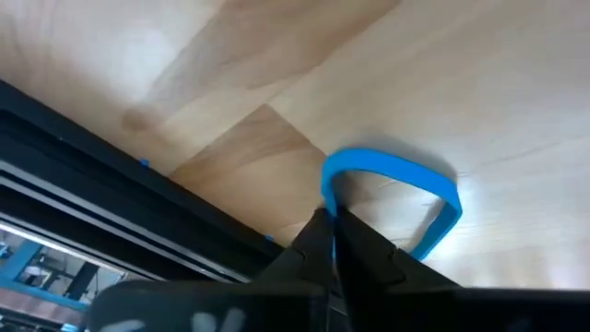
Question: Please compare the spot at (567, 262) and the spot at (237, 55) and say which is nearer to the camera.
A) the spot at (567, 262)
B) the spot at (237, 55)
Answer: B

Question: How much is the distance from the spot at (182, 217) to the spot at (550, 167)?
A) 111mm
B) 173mm
Answer: A

Question: Give me the range from the camera to the spot at (202, 26).
A) 58mm
B) 83mm
Answer: A

Question: depth from camera for the spot at (182, 217)
A) 110mm
B) 228mm
Answer: A

Question: At what distance from the camera does the spot at (457, 141) appear?
A) 96mm
B) 67mm
Answer: B

Question: How far is the spot at (457, 141) located from the spot at (202, 26)?
A) 59mm
B) 94mm
Answer: A

Question: How far would I have to move to get from the spot at (237, 55) to the spot at (372, 75) in a straight line?
A) 15mm
B) 27mm
Answer: B

Question: How far back from the lens is the spot at (550, 167)?
A) 205mm
B) 68mm
C) 118mm
Answer: B

